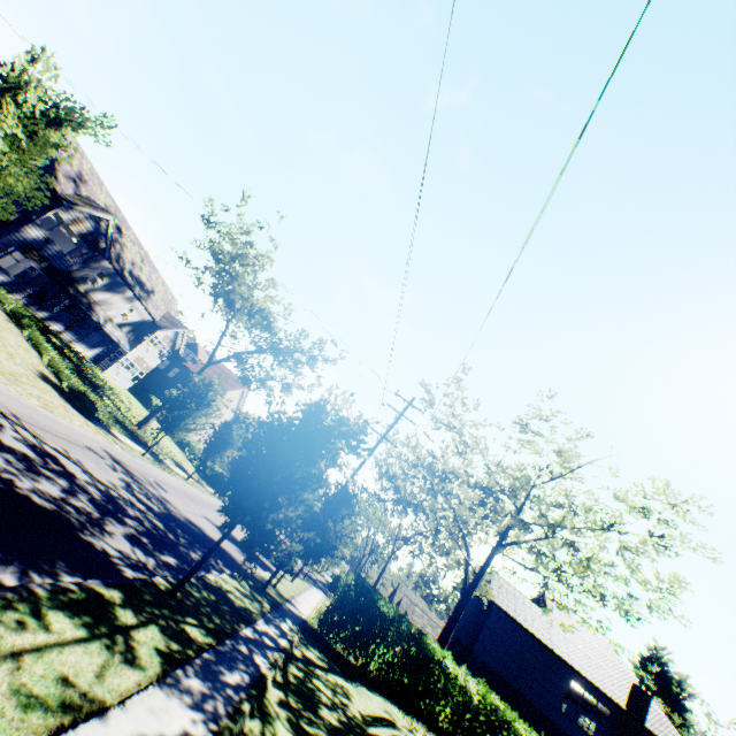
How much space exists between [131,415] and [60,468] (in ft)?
75.6

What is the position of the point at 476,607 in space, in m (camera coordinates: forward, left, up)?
(27.00, -7.97, -17.59)

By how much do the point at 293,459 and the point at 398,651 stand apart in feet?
50.9

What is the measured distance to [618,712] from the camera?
24203mm

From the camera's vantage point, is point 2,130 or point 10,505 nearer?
point 10,505

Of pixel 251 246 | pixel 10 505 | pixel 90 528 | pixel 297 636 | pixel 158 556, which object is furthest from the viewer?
pixel 251 246

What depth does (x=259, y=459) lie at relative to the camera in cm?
909

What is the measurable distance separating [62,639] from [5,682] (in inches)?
46.1

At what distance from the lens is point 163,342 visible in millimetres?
39812

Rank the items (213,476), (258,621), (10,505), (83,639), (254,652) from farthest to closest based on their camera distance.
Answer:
(213,476)
(258,621)
(254,652)
(10,505)
(83,639)

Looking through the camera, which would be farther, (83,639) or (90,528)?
(90,528)

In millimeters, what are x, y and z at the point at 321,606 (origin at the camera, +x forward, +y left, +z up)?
(26688, 3378, -17305)

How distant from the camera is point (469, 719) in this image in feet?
53.7

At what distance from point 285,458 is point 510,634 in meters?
26.4

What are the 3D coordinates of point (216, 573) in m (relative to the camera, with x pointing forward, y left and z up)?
(13.45, 5.53, -7.50)

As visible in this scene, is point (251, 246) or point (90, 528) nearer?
point (90, 528)

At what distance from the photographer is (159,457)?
27.4 m

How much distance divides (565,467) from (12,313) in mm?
32297

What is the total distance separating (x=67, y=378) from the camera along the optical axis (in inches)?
812

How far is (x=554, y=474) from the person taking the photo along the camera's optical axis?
61.2ft

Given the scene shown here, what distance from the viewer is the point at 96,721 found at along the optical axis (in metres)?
4.14

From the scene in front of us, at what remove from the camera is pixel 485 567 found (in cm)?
1953

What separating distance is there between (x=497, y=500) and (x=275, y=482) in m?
13.8
